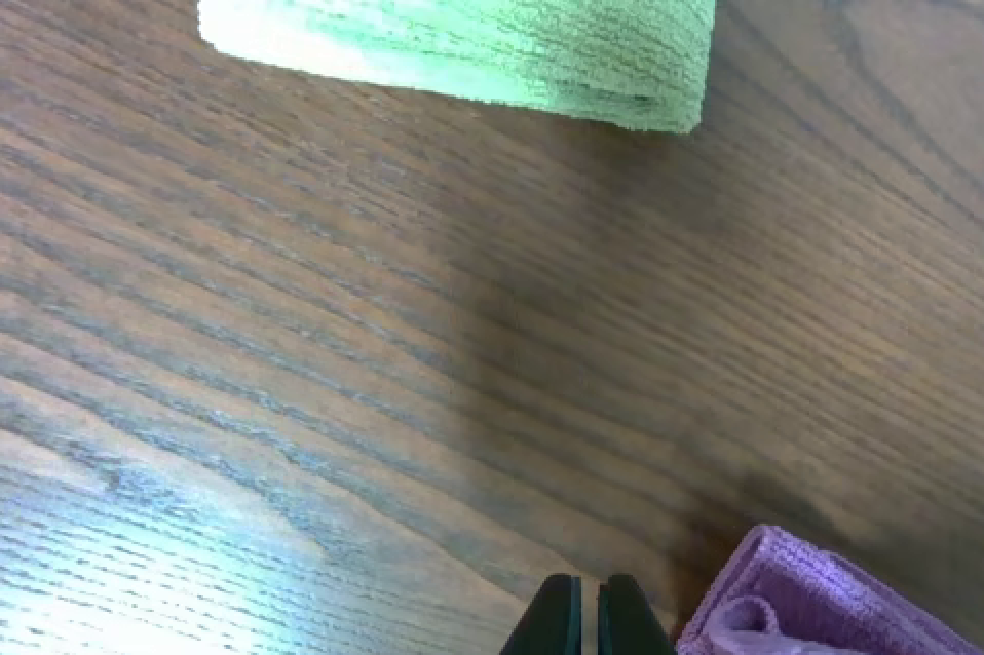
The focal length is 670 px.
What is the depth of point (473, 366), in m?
0.21
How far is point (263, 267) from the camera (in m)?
0.19
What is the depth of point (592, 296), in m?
0.22
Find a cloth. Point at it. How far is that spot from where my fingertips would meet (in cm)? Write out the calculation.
Where the fingertips would meet: pixel (578, 606), depth ≈ 9.5 cm
Cloth: pixel (600, 60), depth ≈ 19.6 cm
Forward = object depth - fingertip depth = 19.6 - 9.5 = 10.1 cm
Right of the fingertips ≈ 0.6 cm
Down from the fingertips ≈ -12.5 cm
Total distance = √(forward² + right² + down²) = √(10.1² + 0.6² + (-12.5)²) = 16.1 cm
